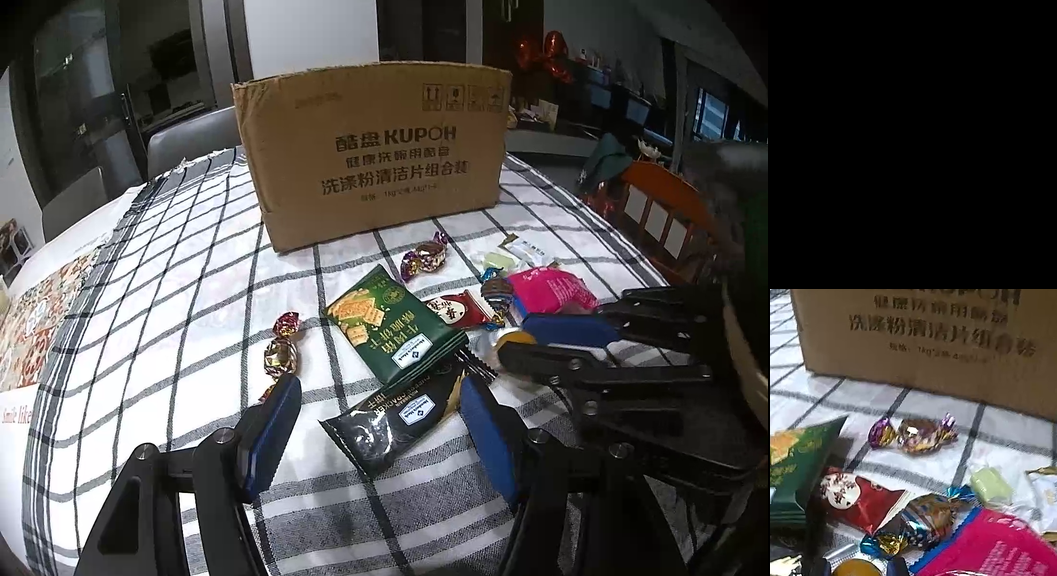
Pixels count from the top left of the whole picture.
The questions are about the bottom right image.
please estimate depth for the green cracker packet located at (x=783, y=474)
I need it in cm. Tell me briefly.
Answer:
14.1 cm.
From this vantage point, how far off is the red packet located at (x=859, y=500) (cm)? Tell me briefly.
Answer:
About 14.1 cm.
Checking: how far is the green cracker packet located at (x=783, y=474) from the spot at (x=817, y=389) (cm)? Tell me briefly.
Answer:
Straight line: 12.6 cm.
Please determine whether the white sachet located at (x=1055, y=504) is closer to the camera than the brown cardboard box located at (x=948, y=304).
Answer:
Yes
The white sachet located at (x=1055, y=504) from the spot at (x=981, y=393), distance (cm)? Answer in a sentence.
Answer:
They're about 10.4 cm apart.
